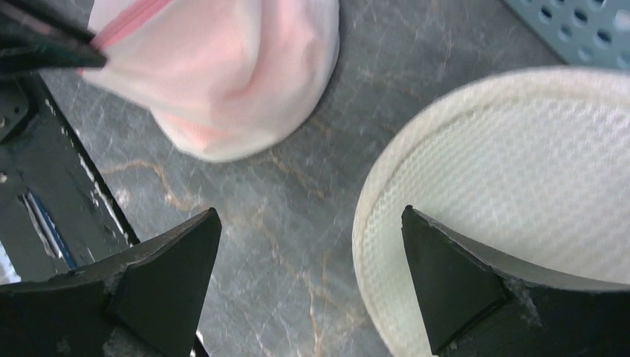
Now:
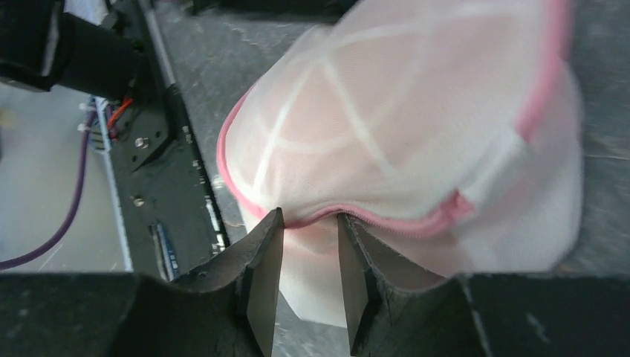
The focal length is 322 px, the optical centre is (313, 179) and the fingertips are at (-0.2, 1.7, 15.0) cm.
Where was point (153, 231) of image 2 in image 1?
[24, 199]
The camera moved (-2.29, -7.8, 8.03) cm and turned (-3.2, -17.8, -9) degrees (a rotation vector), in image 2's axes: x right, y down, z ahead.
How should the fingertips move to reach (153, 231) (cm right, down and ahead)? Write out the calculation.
In image 1: (24, 199)
Lens distortion: small
Corrected for the turn = (24, 199) rotated by (3.2, 17.8, 9) degrees = (170, 149)
Disparity in y = 149 - 231 = -82 px
Pixels from centre = 149 - 179 = -30 px
Depth = (focal length × move down - pixels from centre × move ahead) / disparity = (322 × (-7.8) - (-30) × 8.03) / (-82) = (-2511.6 - (-240.9)) / (-82) = -2270.7 / (-82) = 27.7 cm
Right of the camera = (x - centre x) × depth / focal length = (153 - 313) × 27.7 / 322 = -13.8 cm
Down from the camera = (y - centre y) × depth / focal length = (231 - 179) × 27.7 / 322 = 4.5 cm
Offset = (right, down, depth) - fingertips = (-13.8, 4.5, 27.7) - (-0.2, 1.7, 15.0) = (-13.6, 2.8, 12.7) cm
If I closed now, would that point be between the fingertips? no
